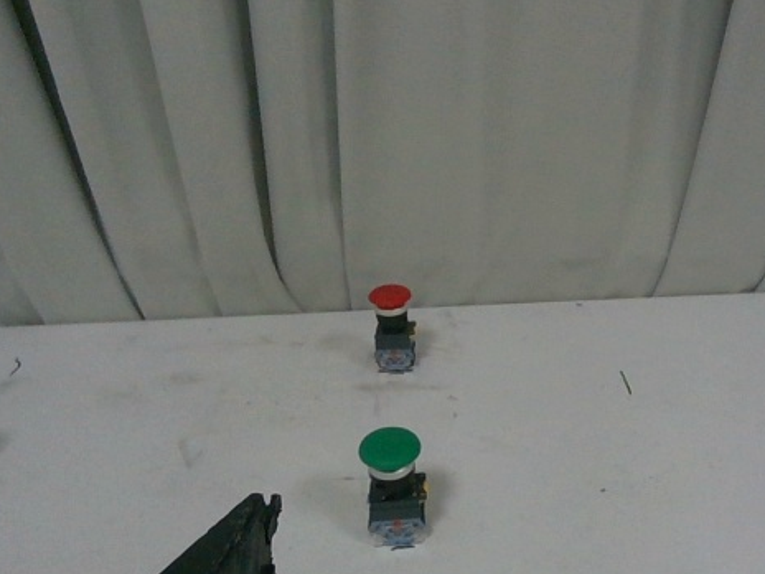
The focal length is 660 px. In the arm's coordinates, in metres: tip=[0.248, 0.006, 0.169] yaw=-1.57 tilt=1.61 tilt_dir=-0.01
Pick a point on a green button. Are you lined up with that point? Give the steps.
Green button: pixel (388, 449)
Going straight down, the gripper lands: below the image
Error right in the image ≈ -0.059 m
Error up in the image ≈ 0.258 m
Image right, in the arm's axes = (cos(yaw), sin(yaw)) = (cos(-1.57), sin(-1.57)) = (0.001, -1.000)
Image up, in the arm's axes = (-sin(yaw), cos(yaw)) = (1.000, 0.001)
Move = error right × image right + error up × image up = -0.059 × (0.001, -1.000) + 0.258 × (1.000, 0.001) = (0.258, 0.059) m
Target = tip + move = (0.248, 0.006) + (0.258, 0.059) = (0.506, 0.065) m
Distance to move = √(0.258² + 0.059²) = 0.265 m
Lined up (within 0.02 m)? 0.265 ≥ 0.02, so no
